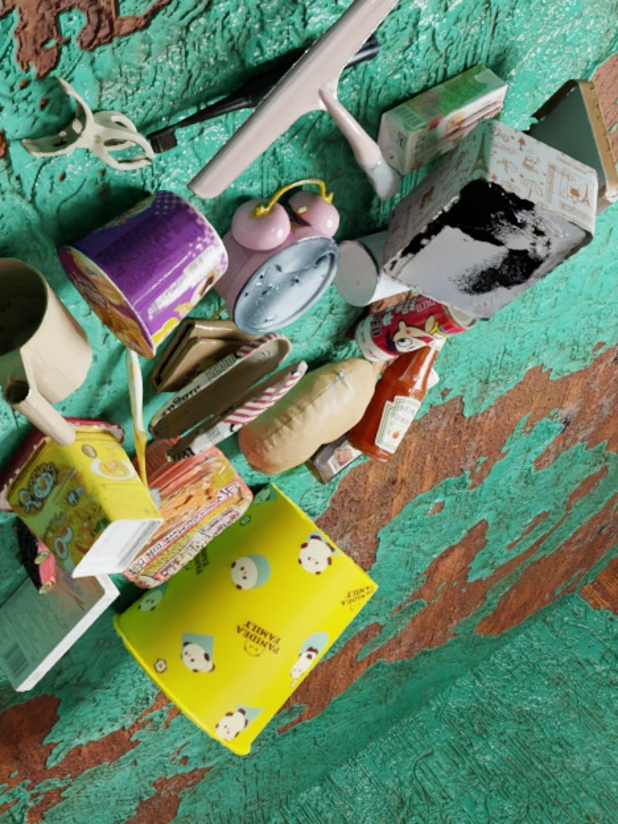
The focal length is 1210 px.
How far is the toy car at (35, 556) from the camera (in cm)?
123.0
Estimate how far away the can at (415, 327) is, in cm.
129.8
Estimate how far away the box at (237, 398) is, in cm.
116.9
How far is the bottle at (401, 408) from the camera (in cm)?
142.3
